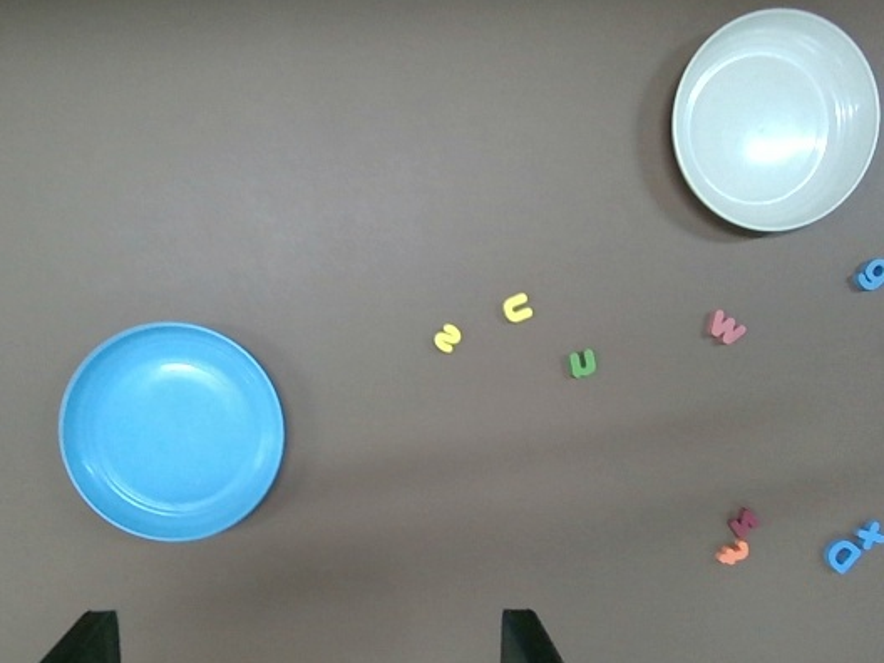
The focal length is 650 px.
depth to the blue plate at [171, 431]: 59.6 cm.
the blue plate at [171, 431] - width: 20.2 cm.
